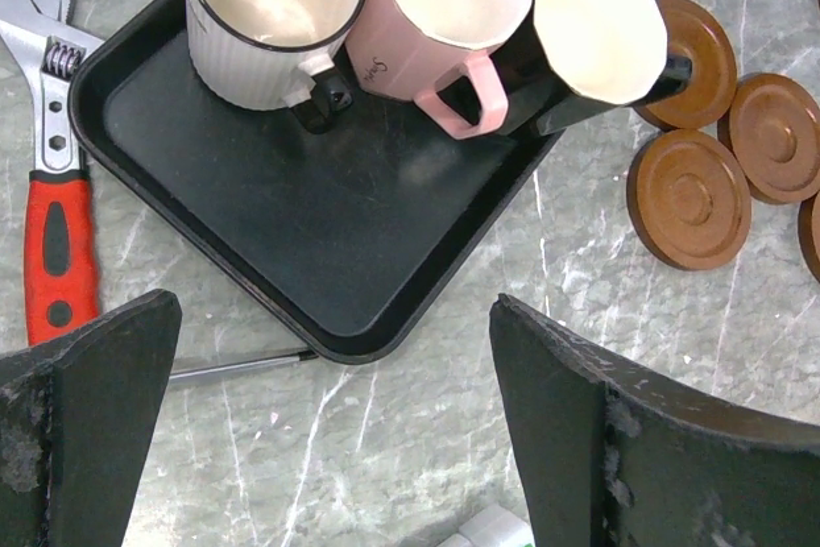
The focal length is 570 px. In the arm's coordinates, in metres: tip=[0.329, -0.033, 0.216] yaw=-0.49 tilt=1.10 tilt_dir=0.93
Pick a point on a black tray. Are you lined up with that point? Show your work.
Black tray: at (338, 218)
Spot straight below the gripper: (252, 325)
Error right in the picture ~ 0.051 m
Error up in the picture ~ 0.069 m
Picture right, in the arm's axes = (cos(yaw), sin(yaw)) = (cos(-0.49), sin(-0.49)) = (0.882, -0.471)
Picture up, in the arm's axes = (-sin(yaw), cos(yaw)) = (0.471, 0.882)
Move = error right * picture right + error up * picture up = 0.051 * (0.882, -0.471) + 0.069 * (0.471, 0.882) = (0.077, 0.037) m
Goal = tip + move = (0.329, -0.033) + (0.077, 0.037) = (0.406, 0.004) m
Distance to move = sqrt(0.077**2 + 0.037**2) = 0.085 m
Lined up (within 0.02 m)? 0.085 >= 0.02, so no
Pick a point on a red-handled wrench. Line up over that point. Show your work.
Red-handled wrench: at (50, 46)
Spot straight below the gripper: (252, 325)
Error right in the picture ~ -0.123 m
Error up in the picture ~ 0.153 m
Picture right, in the arm's axes = (cos(yaw), sin(yaw)) = (cos(-0.49), sin(-0.49)) = (0.882, -0.471)
Picture up, in the arm's axes = (-sin(yaw), cos(yaw)) = (0.471, 0.882)
Move = error right * picture right + error up * picture up = -0.123 * (0.882, -0.471) + 0.153 * (0.471, 0.882) = (-0.036, 0.193) m
Goal = tip + move = (0.329, -0.033) + (-0.036, 0.193) = (0.293, 0.160) m
Distance to move = sqrt((-0.036)**2 + 0.193**2) = 0.196 m
Lined up before moving (within 0.02 m)? 0.196 >= 0.02, so no
